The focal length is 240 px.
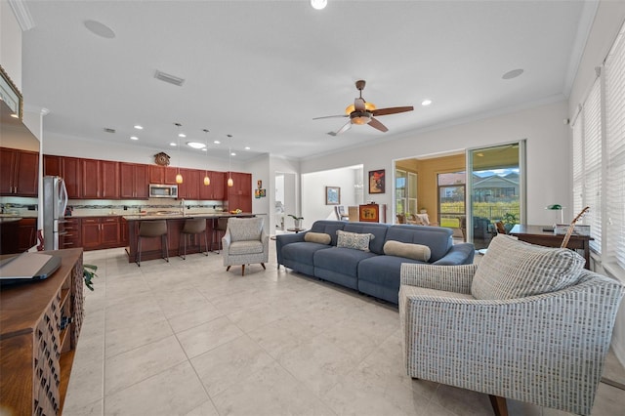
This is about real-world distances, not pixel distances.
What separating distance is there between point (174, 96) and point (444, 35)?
365 cm

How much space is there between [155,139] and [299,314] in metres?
5.93

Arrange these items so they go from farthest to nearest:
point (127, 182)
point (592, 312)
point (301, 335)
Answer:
point (127, 182) > point (301, 335) > point (592, 312)

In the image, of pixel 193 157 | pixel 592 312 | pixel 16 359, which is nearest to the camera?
pixel 16 359

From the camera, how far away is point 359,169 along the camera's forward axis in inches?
419

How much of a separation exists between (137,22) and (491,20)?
3.24 meters

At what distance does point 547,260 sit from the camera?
3.79ft

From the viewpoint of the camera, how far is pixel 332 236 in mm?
3887

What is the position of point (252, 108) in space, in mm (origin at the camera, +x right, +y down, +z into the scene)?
(-1047, -1727, 4180)

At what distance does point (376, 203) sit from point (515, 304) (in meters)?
5.23

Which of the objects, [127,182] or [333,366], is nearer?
[333,366]

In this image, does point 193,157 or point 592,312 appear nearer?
point 592,312

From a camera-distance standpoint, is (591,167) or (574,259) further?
(591,167)

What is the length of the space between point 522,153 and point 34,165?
19.4ft

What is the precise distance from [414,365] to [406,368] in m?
0.05

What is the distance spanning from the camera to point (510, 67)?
2.96 metres

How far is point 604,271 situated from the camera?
1.92m

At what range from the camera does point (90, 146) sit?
596 centimetres

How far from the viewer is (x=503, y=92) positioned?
3.61 metres

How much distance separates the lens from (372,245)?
11.0 feet

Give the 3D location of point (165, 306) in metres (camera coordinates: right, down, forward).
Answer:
(-1.60, 1.07, 2.62)

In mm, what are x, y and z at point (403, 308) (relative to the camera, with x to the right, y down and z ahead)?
(547, 599, 1437)

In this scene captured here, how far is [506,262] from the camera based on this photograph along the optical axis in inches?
54.3
